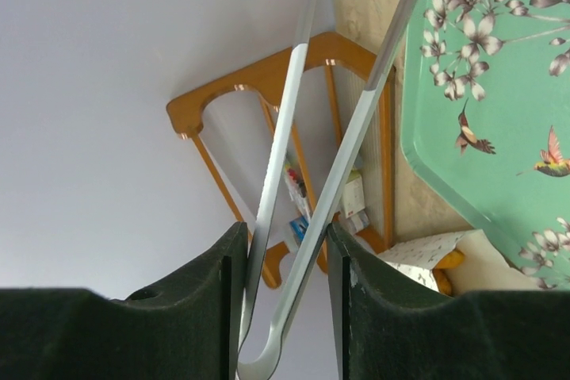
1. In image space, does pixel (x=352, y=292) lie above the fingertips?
No.
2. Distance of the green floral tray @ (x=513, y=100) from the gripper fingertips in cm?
28.9 cm.
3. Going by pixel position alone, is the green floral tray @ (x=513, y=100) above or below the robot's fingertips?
Above.
